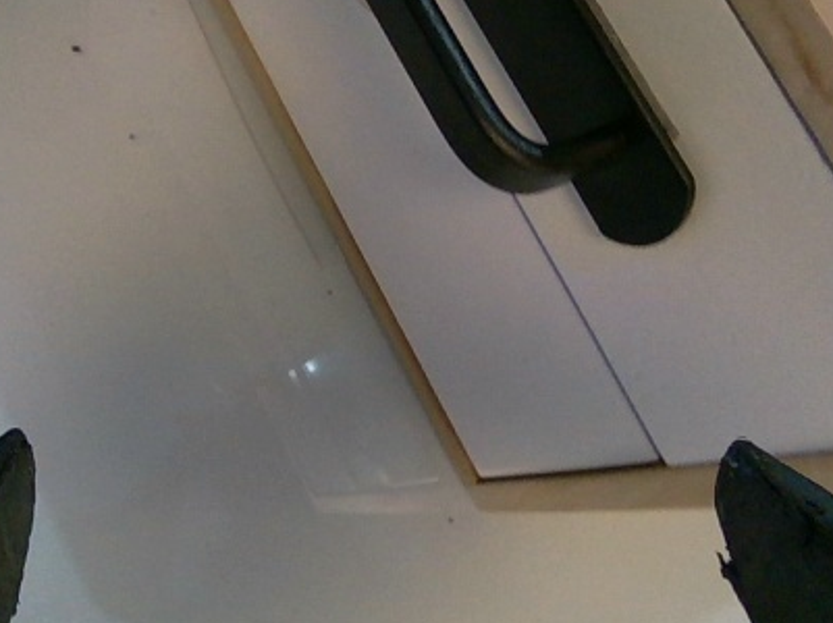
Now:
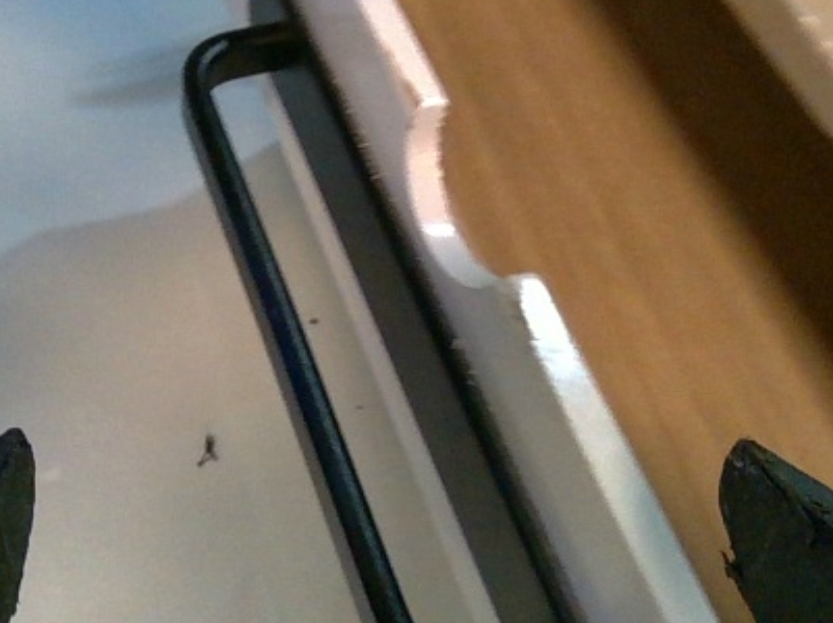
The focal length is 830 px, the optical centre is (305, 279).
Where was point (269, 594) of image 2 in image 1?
[44, 332]
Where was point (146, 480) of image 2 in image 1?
out of view
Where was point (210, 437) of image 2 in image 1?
out of view
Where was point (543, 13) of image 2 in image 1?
out of view
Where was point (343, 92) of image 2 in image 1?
out of view
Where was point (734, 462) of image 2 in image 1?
on the gripper
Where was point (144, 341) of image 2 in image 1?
out of view
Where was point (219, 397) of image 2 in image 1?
out of view
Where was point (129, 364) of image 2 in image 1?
out of view
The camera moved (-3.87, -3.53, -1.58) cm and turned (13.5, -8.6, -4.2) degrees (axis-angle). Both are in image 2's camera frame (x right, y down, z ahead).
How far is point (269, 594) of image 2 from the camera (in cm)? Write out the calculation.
Match in image 1: (44, 332)
Lens distortion: small
With the camera's turn undone = (44, 332) rotated by (-13.5, 8.6, 4.2) degrees = (158, 514)
Disparity in x = 158 - 269 = -111 px
Pixels from centre = 158 - 305 = -147 px
Depth = (focal length * move right - pixels from centre * move ahead) / disparity = (830 * (-3.87) - (-147) * (-1.58)) / (-111) = (-3212.1 - 232.26) / (-111) = -3444.36 / (-111) = 31.0 cm
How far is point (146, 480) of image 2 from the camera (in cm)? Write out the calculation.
Match in image 1: out of view, so can't triangulate
Depth by eye ≈ 32.2 cm
